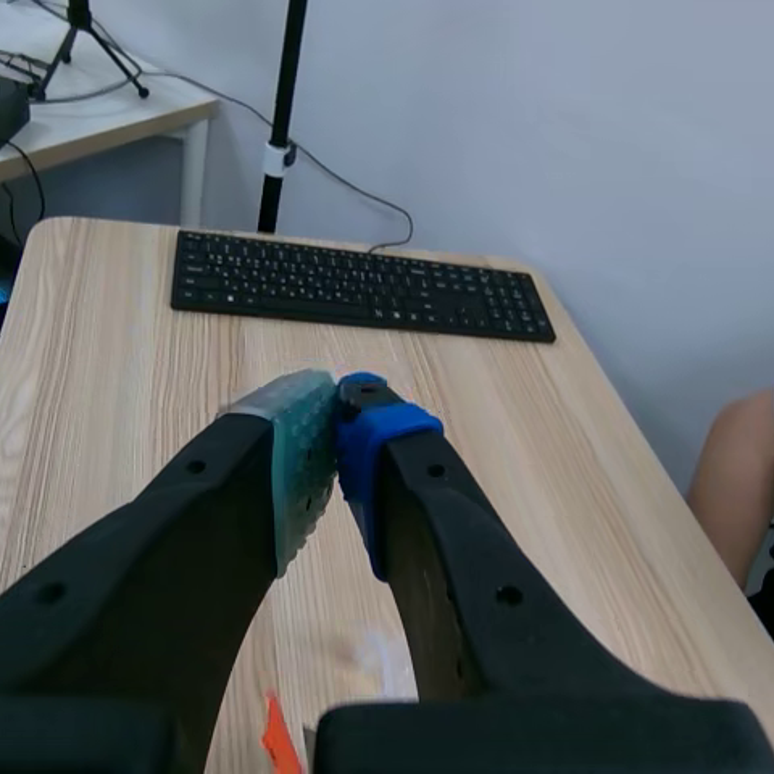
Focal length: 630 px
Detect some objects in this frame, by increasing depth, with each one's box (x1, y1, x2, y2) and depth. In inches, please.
black keyboard: [171, 231, 556, 342], 25.2 in
black pole: [258, 0, 308, 234], 28.9 in

